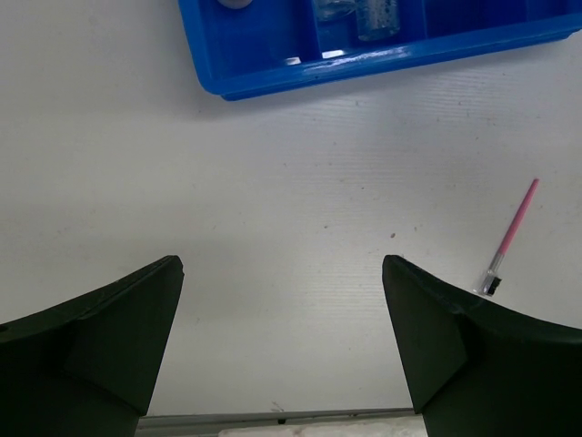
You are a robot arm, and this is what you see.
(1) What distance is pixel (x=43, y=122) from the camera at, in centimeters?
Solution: approx. 32.3 centimeters
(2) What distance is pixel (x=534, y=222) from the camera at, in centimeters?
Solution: approx. 37.4 centimeters
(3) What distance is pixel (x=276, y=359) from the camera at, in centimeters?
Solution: approx. 38.9 centimeters
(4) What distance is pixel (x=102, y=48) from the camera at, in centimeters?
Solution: approx. 31.3 centimeters
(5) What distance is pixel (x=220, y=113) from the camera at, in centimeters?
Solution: approx. 33.1 centimeters
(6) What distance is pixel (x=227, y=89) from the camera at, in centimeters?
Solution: approx. 24.9 centimeters
